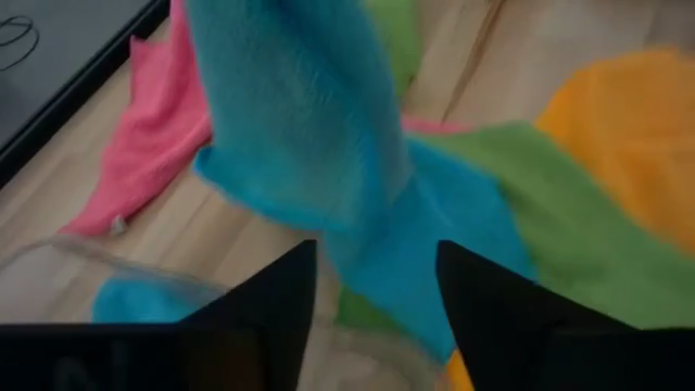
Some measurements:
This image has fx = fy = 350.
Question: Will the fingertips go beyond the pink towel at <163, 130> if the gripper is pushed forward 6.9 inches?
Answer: No

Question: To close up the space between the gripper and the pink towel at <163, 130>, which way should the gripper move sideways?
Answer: left

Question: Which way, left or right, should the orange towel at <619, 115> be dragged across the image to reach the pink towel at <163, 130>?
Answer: left

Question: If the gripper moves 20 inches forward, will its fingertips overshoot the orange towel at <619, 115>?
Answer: Yes

